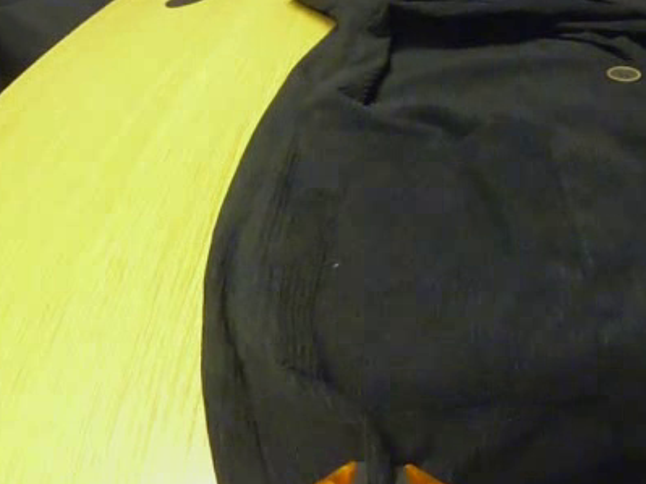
Given the spot at (552, 318) and point (34, 224), return the one closer to the camera.
Answer: Going with the spot at (552, 318).
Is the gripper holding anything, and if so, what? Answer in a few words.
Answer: Nothing that can be clearly seen
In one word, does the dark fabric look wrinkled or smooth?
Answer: Wrinkled
What's farther from the viewpoint: point (418, 131) or point (230, 454)?
Answer: The more distant is point (418, 131).
Checking: how far is point (115, 280) from my camera right now? In inches, please.
Answer: Looks like 7.9in.
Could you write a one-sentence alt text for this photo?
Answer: Dark fabric lies across a pale, yellowish wood-grain surface, with two orange tips at the bottom edge.
